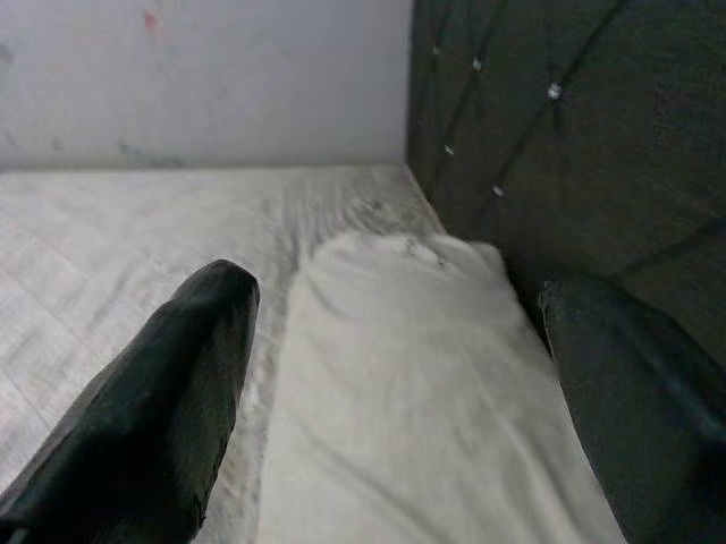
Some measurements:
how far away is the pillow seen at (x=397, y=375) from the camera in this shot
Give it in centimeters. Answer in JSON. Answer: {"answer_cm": 41.8}
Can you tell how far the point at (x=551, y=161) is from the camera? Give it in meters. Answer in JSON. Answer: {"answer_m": 0.559}
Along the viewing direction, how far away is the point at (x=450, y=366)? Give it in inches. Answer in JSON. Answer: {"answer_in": 16.7}
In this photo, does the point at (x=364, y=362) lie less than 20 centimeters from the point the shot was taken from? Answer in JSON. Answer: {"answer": false}
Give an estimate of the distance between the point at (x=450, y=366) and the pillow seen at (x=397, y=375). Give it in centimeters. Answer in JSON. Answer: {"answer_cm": 5.0}
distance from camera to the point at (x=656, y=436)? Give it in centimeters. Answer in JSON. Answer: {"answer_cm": 6.7}
